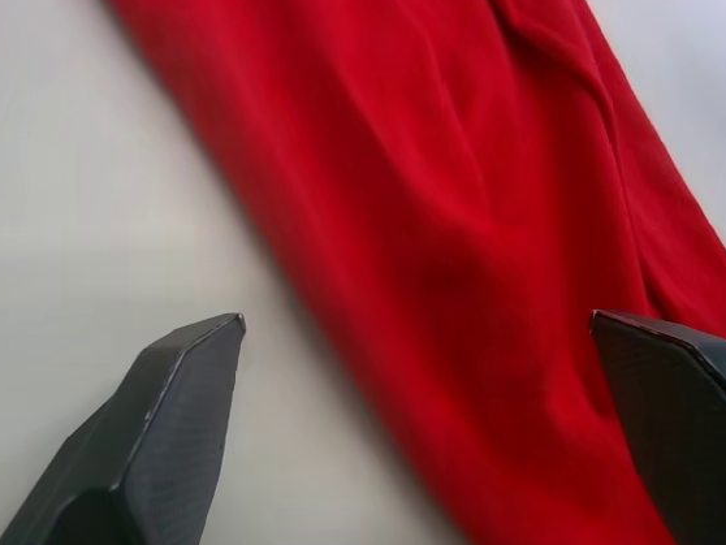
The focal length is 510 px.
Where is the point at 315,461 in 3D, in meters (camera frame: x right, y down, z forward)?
(-0.010, 0.038, 0.103)

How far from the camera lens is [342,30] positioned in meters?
0.126

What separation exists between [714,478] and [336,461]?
66 mm

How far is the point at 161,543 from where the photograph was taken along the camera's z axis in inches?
2.38

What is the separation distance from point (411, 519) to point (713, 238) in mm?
133

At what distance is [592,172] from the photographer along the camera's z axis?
0.150m

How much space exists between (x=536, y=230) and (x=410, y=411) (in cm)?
6.7

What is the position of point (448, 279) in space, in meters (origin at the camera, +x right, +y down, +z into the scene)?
(0.019, 0.001, 0.112)

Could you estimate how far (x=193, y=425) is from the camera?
0.072 metres

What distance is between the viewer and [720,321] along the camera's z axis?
15.4 centimetres

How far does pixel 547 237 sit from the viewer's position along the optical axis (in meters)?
0.141

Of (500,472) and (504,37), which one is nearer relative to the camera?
(500,472)

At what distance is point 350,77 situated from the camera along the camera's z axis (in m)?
0.122

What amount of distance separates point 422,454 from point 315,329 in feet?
0.110

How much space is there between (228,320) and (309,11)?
0.260 feet

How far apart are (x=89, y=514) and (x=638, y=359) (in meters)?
0.080

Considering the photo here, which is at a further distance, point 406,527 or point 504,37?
point 504,37

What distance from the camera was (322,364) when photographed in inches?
4.31

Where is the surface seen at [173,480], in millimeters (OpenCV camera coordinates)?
(-24, 27, 64)

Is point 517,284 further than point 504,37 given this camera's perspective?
No

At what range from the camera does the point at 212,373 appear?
81mm
